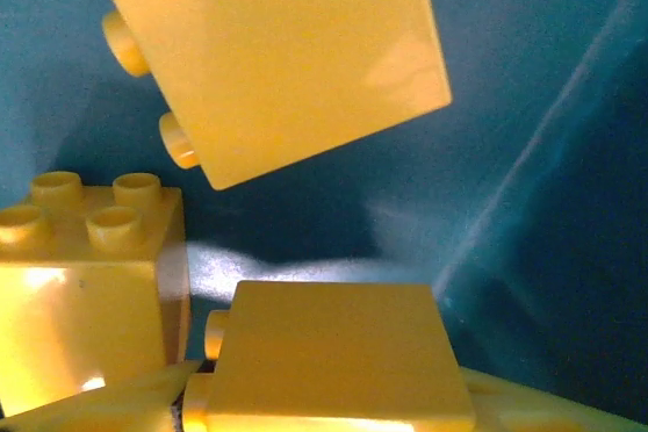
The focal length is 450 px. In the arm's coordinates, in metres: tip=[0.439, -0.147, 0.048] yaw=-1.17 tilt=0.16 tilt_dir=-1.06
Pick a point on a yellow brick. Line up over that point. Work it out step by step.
Yellow brick: at (328, 393)
Where the gripper would land: (317, 384)
Offset right in the image ~ -0.001 m
Offset up in the image ~ 0.019 m
Image right, in the arm's axes = (cos(yaw), sin(yaw)) = (cos(-1.17), sin(-1.17)) = (0.390, -0.921)
Image up, in the arm's axes = (-sin(yaw), cos(yaw)) = (0.921, 0.390)
Move = offset right * image right + offset up * image up = -0.001 * (0.390, -0.921) + 0.019 * (0.921, 0.390) = (0.017, 0.008) m
Target = tip + move = (0.439, -0.147) + (0.017, 0.008) = (0.456, -0.139) m
Length of the move = sqrt(0.017**2 + 0.008**2) = 0.019 m
Lined up before the move (within 0.02 m)? 0.019 < 0.02, so yes
